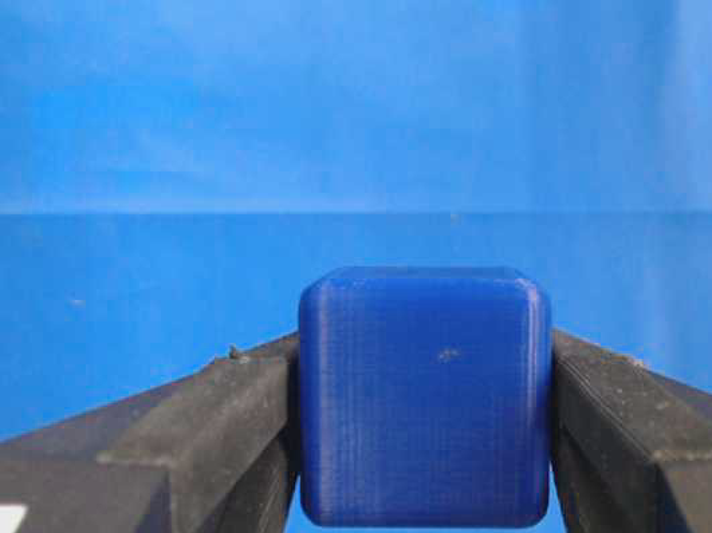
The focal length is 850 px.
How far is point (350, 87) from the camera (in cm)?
37.0
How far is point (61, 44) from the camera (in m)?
0.370
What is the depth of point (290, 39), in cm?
37.1
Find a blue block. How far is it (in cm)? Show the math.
Location: (427, 360)
Edge pixels: (425, 268), (425, 525)
Size in pixels = 525 − 268 = 257 px
Actual size ≈ 4.2 cm
Depth = focal length × actual size / size in pixels = 850 × 4.2 / 257 = 13.9 cm
